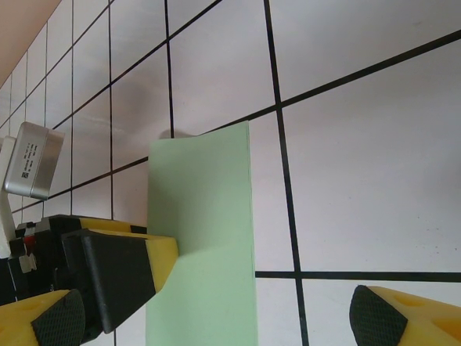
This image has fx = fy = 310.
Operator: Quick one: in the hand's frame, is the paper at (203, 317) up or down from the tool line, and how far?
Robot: down: 10.4 centimeters
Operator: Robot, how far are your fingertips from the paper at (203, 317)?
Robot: ~13.6 centimeters
